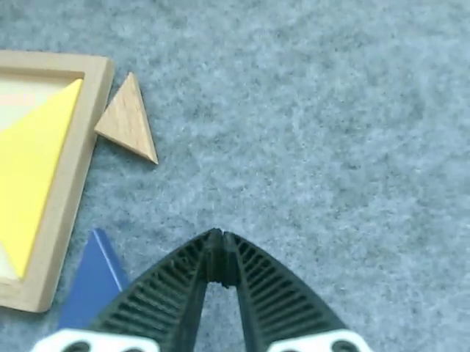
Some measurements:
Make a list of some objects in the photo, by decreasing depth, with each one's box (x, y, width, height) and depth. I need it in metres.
- yellow triangle block: [0, 79, 82, 199]; 0.156 m
- wooden triangle block: [95, 73, 63, 91]; 0.154 m
- wooden tray: [0, 51, 114, 261]; 0.139 m
- blue triangle block: [58, 229, 71, 100]; 0.137 m

